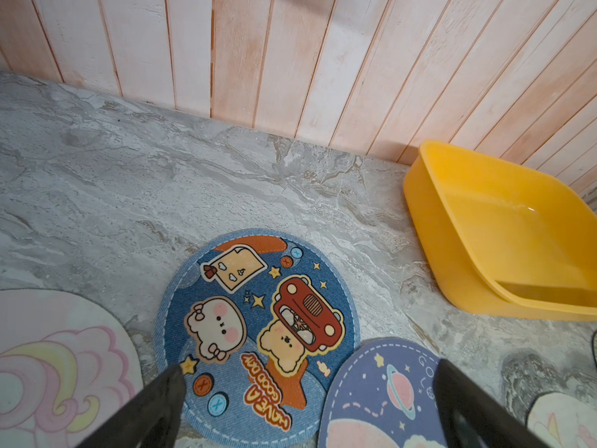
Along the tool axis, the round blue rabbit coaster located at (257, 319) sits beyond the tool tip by 10.5 cm.
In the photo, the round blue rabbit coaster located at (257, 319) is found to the left of the gripper.
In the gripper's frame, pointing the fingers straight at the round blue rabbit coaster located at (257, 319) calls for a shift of 4.7 cm left and 8.3 cm down.
